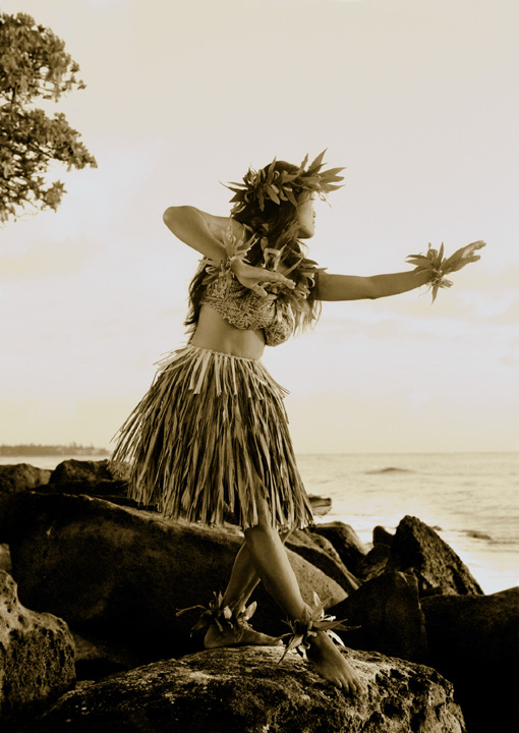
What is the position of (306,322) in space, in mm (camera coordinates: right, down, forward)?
(183, -172, 3256)

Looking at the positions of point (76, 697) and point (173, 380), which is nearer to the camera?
point (76, 697)

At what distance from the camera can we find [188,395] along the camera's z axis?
9.98 ft

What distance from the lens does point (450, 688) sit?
9.83 feet

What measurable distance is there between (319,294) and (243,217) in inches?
17.1

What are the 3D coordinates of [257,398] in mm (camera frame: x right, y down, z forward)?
(-6, 116, 3029)

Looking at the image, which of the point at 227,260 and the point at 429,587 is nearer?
the point at 227,260

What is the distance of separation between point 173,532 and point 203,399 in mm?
1245

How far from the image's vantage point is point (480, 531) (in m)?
11.6

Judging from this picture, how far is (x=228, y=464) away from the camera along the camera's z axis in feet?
9.60

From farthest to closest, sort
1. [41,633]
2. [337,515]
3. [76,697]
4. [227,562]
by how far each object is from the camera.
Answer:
1. [337,515]
2. [227,562]
3. [41,633]
4. [76,697]

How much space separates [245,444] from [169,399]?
35 centimetres

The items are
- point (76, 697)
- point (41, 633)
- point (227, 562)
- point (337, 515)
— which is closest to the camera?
point (76, 697)

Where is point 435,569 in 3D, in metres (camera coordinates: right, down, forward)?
(0.98, 1.13, 4.70)

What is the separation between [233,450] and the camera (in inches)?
116

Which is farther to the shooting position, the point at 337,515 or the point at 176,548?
the point at 337,515

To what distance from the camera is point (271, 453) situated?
3018 mm

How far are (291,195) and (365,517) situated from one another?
36.1ft

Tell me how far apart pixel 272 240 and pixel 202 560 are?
5.48 ft

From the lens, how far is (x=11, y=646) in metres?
2.96

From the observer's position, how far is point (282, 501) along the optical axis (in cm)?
300

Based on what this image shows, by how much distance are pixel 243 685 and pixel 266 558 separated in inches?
17.1

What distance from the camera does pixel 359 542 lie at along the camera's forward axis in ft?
21.6
